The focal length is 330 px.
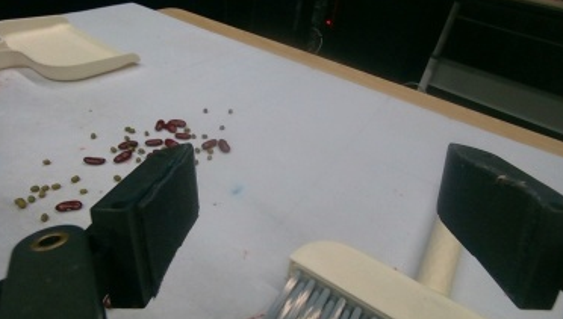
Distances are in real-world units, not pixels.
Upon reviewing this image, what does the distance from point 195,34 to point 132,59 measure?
15.5 centimetres

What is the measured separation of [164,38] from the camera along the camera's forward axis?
1.638 feet

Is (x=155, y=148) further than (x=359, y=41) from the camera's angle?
No

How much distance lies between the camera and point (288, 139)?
0.33m

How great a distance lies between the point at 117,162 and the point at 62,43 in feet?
0.92

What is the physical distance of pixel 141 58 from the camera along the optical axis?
0.44 m

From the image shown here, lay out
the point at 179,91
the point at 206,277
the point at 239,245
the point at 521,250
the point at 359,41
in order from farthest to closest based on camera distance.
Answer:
the point at 359,41
the point at 179,91
the point at 239,245
the point at 206,277
the point at 521,250

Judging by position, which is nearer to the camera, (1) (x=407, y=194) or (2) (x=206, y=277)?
(2) (x=206, y=277)

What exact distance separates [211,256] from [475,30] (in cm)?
158.1

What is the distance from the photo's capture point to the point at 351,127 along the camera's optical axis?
360 mm

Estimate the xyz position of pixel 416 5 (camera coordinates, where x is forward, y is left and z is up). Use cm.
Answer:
(151.0, -63.9, 72.9)

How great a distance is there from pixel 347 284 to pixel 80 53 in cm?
43.1

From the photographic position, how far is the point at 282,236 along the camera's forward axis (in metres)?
0.23

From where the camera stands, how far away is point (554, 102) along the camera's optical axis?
1.35m

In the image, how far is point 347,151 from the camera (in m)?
0.32

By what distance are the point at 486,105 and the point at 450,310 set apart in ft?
5.31

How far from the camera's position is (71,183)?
0.25 meters

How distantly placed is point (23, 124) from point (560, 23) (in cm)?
117.3

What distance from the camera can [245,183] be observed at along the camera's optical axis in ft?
0.89

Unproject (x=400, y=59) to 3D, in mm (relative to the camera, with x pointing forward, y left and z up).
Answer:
(1663, -612, 515)

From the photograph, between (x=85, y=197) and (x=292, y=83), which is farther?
(x=292, y=83)

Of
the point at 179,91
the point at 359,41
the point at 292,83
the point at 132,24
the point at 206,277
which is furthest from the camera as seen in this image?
the point at 359,41

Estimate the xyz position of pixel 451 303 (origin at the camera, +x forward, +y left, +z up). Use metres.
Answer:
(0.182, -0.096, -0.081)
